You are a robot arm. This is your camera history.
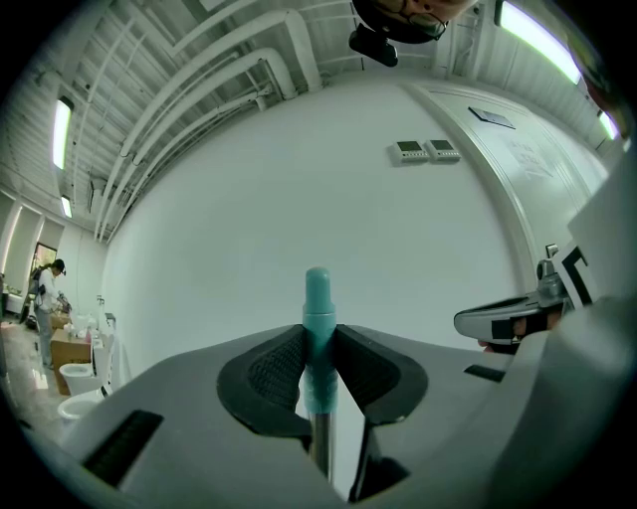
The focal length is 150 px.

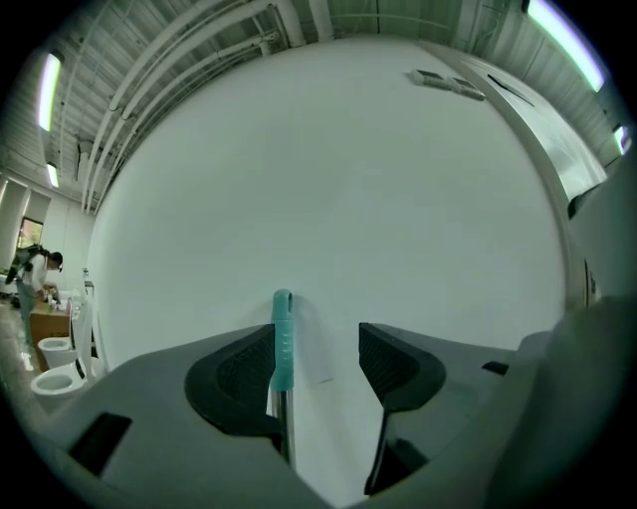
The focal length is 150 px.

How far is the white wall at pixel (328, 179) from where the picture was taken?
Close to 18.6 cm.
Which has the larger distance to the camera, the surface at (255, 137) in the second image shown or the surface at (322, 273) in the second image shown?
Probably the surface at (255, 137) in the second image shown.
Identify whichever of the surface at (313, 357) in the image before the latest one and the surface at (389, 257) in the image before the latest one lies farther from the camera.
The surface at (389, 257) in the image before the latest one is the farther one.
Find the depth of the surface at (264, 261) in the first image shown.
37.2 cm, roughly.
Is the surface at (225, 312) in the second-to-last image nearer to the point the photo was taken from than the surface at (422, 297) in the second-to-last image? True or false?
false
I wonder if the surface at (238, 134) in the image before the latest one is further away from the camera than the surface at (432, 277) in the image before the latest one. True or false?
true
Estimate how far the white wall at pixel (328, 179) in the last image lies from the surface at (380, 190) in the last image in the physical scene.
~6.8 cm
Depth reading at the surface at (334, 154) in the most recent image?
19.3 cm, roughly.
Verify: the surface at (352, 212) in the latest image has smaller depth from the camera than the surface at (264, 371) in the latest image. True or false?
false
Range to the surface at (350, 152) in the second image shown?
18.8 cm or so.
